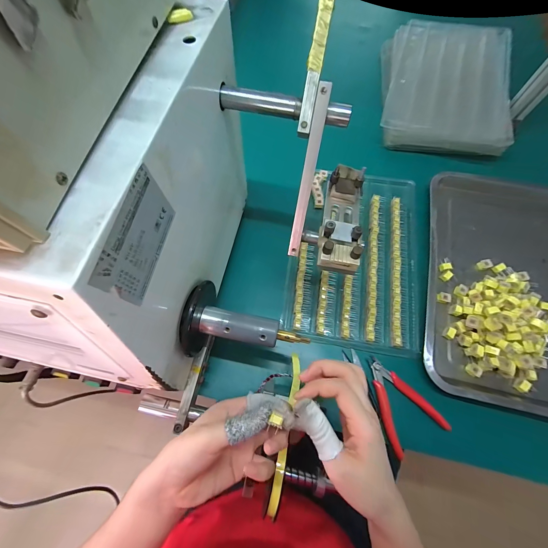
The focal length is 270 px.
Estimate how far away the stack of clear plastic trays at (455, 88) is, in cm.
56.6
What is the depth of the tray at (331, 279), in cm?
46.2
